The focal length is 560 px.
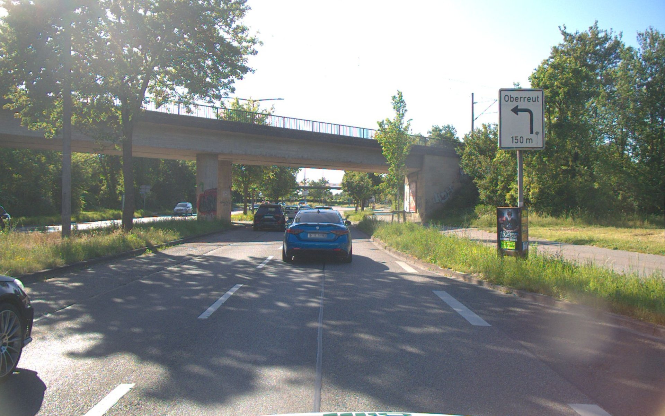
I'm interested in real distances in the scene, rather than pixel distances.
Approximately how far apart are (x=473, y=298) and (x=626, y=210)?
1262 inches

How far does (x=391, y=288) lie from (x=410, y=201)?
148 ft

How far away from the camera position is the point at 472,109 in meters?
70.0

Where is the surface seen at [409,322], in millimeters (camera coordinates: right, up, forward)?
(956, -1515, 7515)

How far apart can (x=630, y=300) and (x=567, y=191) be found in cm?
3022

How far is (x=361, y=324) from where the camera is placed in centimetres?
719

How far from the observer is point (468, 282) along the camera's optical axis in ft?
38.6

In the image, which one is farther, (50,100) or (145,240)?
(145,240)

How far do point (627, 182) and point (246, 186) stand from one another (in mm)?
34660

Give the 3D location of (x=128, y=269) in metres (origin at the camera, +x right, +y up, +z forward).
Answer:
(-4.74, -1.40, 12.66)

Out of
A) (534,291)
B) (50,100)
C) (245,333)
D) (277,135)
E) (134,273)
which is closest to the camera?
(245,333)

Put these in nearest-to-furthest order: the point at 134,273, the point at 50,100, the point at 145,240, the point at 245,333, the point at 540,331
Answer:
the point at 245,333, the point at 540,331, the point at 134,273, the point at 50,100, the point at 145,240

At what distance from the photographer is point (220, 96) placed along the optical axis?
18.2 m

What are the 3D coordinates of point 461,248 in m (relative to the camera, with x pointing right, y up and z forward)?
(3.39, -1.14, 15.31)

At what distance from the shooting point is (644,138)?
1379 inches

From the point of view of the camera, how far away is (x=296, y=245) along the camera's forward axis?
14.0 meters

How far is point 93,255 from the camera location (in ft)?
44.0

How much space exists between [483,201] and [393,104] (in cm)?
1561

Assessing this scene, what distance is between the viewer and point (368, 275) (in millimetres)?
12528

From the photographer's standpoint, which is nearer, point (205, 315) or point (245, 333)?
point (245, 333)

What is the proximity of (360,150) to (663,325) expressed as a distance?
120 ft

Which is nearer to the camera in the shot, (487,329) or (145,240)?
(487,329)

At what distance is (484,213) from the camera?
36887mm
